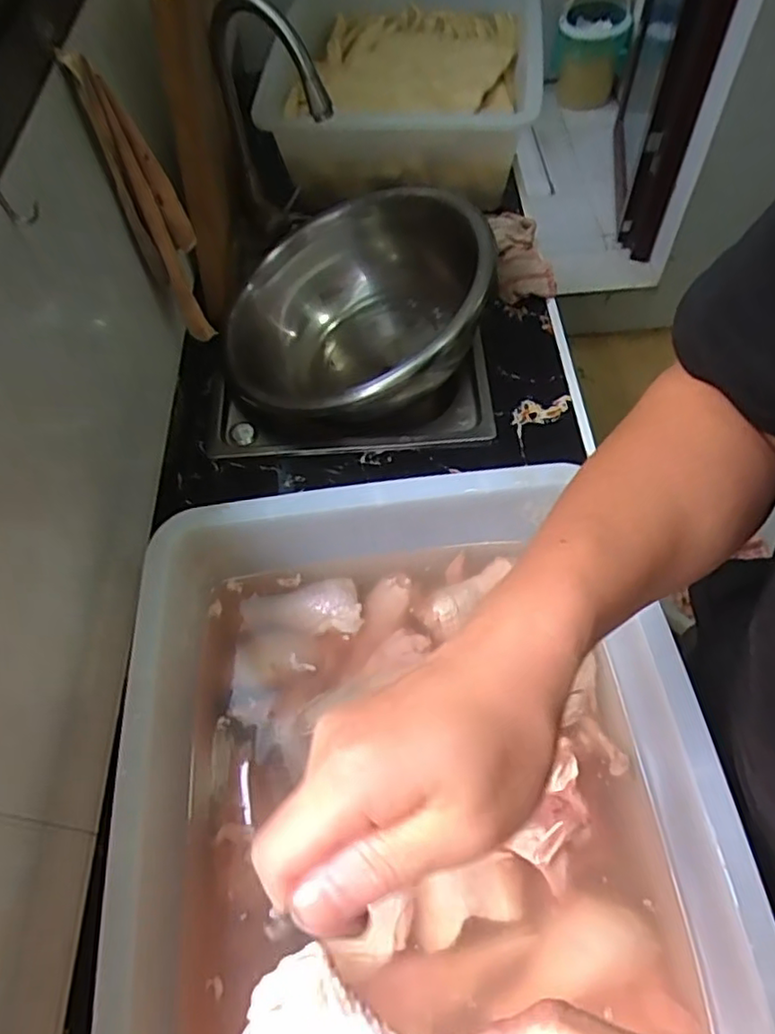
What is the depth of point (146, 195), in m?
0.602
